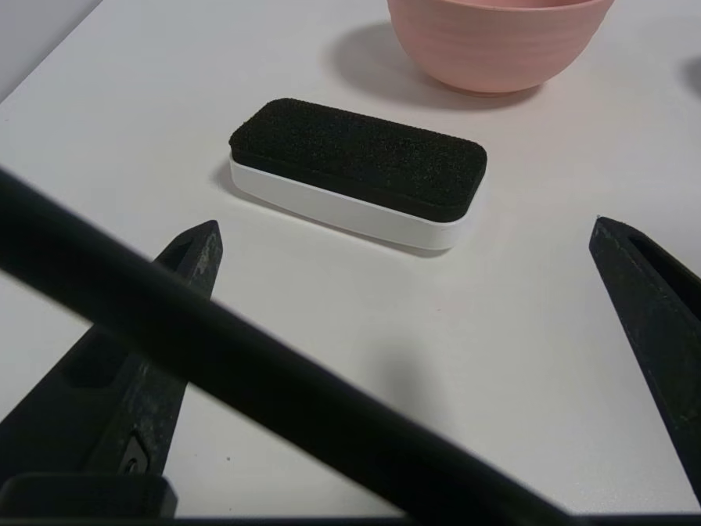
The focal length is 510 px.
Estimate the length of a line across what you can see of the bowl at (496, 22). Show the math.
Actual size ≈ 12.1 cm
Opposite edges: (393, 28), (597, 28)
Apparent size = 597 − 393 = 204 px
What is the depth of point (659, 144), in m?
0.31
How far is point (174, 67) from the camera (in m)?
0.38
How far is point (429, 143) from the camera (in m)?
0.25
